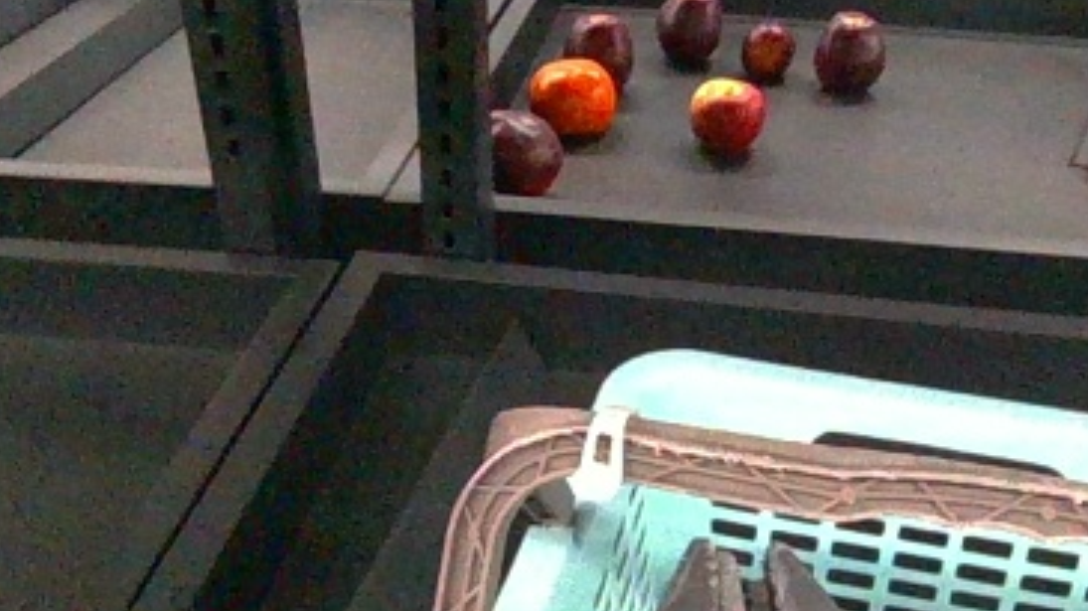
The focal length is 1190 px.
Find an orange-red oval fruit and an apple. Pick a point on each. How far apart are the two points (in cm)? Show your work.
Orange-red oval fruit: at (573, 87), depth ≈ 117.0 cm
Apple: at (725, 108), depth ≈ 116.2 cm
Difference in the image plane ≈ 15.0 cm
Depth difference = 117.0 - 116.2 = 0.8 cm
Total distance = √(difference in the image plane² + depth difference²) = √(15.0² + 0.8²) = 15.0 cm
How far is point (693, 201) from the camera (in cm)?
109.6
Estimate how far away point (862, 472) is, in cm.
27.7
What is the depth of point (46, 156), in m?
1.17
